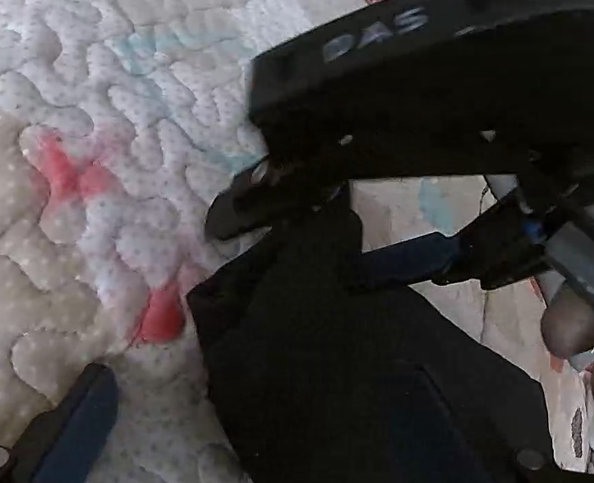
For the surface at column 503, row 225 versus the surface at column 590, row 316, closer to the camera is the surface at column 590, row 316.
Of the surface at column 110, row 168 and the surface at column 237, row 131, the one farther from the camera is the surface at column 237, row 131.
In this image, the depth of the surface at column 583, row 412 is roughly 55.4cm.
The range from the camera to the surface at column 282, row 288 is 15.1cm.
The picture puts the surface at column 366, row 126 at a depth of 9.0cm.
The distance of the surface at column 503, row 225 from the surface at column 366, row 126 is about 8.4cm.
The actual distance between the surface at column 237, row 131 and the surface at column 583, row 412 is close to 72.0cm.
